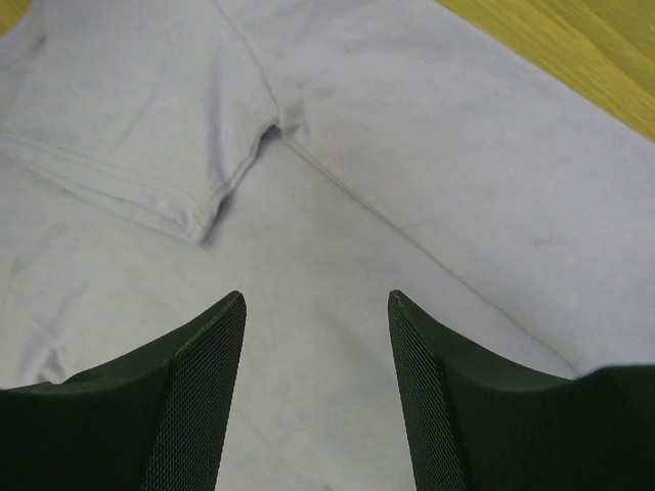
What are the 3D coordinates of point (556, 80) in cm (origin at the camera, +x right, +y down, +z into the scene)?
(11.3, -8.4, 19.9)

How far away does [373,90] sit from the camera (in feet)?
0.735

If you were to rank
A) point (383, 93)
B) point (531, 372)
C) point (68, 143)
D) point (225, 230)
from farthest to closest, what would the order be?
point (68, 143) > point (225, 230) > point (383, 93) > point (531, 372)

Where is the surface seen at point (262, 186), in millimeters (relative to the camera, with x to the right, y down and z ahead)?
(-41, -37, 243)

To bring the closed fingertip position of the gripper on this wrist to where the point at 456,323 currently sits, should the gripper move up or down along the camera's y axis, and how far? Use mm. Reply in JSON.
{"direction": "down", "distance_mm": 21}

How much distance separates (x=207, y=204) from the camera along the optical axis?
254mm

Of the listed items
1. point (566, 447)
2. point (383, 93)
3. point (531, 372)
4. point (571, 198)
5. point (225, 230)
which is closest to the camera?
point (566, 447)

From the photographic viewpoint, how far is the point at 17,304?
0.969 ft

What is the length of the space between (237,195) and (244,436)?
0.487 ft

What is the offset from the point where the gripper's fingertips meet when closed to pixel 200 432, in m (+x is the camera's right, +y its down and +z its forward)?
(-0.026, 0.026, -0.051)

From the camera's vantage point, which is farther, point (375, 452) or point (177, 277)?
point (177, 277)

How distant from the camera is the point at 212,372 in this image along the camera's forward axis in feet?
0.354

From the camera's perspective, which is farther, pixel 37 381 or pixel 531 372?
pixel 37 381

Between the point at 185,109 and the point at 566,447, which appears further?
the point at 185,109

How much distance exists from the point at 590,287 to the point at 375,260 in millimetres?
107

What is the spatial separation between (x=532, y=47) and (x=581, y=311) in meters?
0.136

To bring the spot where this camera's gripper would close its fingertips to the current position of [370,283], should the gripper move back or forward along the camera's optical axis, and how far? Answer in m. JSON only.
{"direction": "forward", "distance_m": 0.076}

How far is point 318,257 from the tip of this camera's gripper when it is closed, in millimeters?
85

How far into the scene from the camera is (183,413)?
8.8cm

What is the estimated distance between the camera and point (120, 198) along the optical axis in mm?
272

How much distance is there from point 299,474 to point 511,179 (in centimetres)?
20.5

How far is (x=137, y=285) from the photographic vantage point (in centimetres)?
26.8

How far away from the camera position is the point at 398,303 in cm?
13.0

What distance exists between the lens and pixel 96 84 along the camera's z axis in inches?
10.90

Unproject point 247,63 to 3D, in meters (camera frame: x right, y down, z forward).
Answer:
(-0.051, -0.113, 0.246)

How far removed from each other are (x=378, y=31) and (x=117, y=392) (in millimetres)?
224

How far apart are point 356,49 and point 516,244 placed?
0.139 m
